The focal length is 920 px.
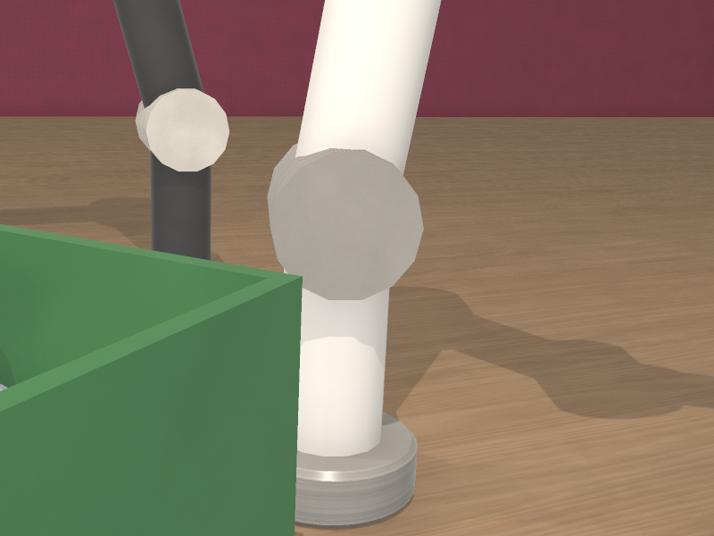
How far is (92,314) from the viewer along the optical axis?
43.3 centimetres

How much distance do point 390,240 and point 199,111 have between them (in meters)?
0.402

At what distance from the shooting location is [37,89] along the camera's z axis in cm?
250.4

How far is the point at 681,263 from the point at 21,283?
0.932 metres

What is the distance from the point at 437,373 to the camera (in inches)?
29.98

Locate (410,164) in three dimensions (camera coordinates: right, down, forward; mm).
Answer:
(114, -217, 1941)

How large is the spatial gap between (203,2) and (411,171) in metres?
1.122

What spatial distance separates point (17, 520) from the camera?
0.844 feet

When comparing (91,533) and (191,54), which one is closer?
(91,533)

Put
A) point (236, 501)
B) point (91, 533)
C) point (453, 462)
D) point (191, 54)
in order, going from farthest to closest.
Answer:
point (191, 54) → point (453, 462) → point (236, 501) → point (91, 533)

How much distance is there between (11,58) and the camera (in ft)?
8.061

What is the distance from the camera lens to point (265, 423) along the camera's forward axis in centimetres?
38.1

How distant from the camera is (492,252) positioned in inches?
47.05

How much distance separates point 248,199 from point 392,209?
39.92 inches

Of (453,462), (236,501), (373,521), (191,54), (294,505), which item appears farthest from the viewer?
(191,54)

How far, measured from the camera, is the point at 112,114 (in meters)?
2.607

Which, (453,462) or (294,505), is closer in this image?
(294,505)

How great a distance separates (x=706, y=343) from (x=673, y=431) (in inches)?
9.06

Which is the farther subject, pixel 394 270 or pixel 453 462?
pixel 453 462

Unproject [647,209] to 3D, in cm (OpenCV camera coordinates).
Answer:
(48.9, -9.8, 155.2)

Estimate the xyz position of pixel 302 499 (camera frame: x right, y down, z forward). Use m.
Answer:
(-0.031, 0.129, 0.513)

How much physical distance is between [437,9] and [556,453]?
31.1 cm

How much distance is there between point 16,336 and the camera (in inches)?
18.04
